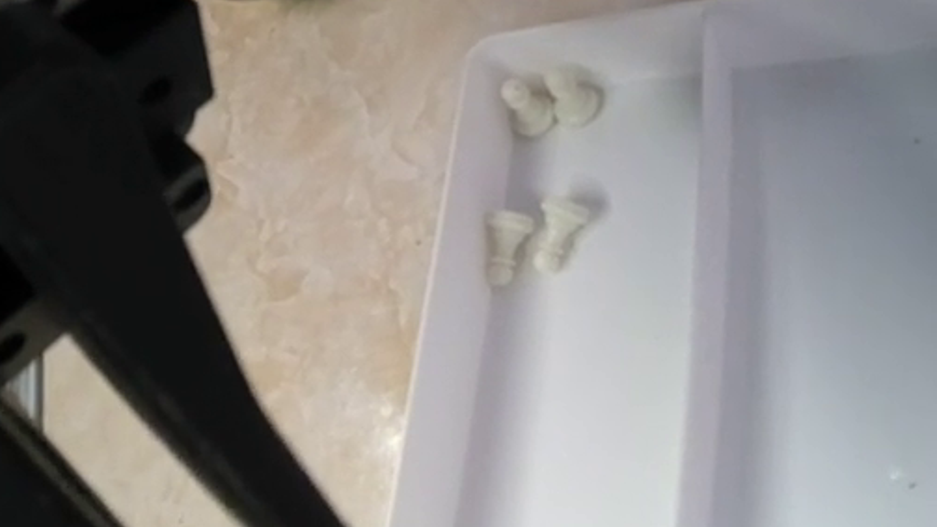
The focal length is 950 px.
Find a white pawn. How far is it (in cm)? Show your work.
Location: (531, 107)
Edge pixels: (519, 79), (540, 135)
Span in the image = √((540 - 519)² + (135 - 79)²) = 60 px
Physical span ≈ 2.2 cm
Depth = focal length · physical span / span in the image = 950 · 2.2 / 60 = 34.8 cm
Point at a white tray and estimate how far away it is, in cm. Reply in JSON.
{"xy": [559, 513], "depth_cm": 26.8}
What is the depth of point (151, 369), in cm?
10.2
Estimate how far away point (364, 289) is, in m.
0.350
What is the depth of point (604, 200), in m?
0.306
